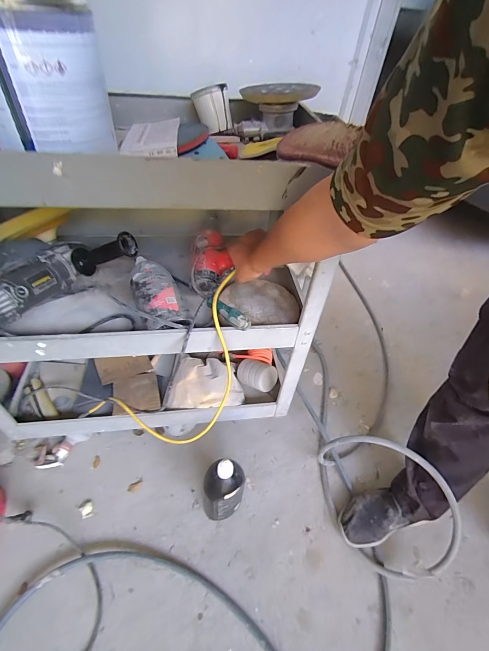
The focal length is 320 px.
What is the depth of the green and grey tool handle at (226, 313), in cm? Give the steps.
Opposite edges: (207, 303), (250, 326)
Physical size ≈ 9.4 cm
Apparent size = √((250 - 207)² + (326 - 303)²) = 49 px
Distance from the camera = focal length · physical size / apparent size = 320 · 9.4 / 49 = 61.4 cm
